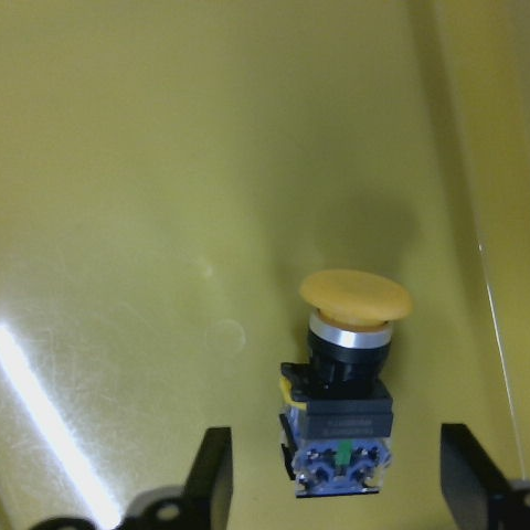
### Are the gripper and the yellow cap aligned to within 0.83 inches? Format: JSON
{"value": false}

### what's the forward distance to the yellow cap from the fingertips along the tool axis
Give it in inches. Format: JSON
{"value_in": 0.7}

